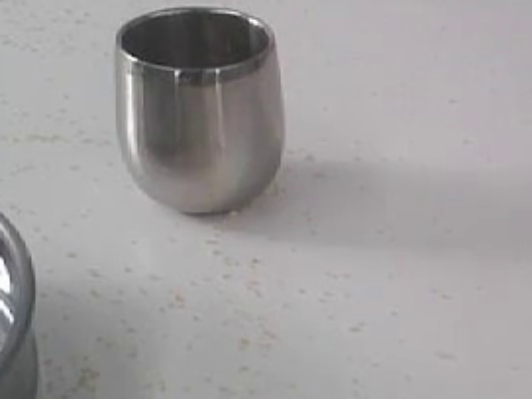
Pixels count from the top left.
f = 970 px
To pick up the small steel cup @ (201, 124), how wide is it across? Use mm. The small steel cup @ (201, 124): about 71 mm.
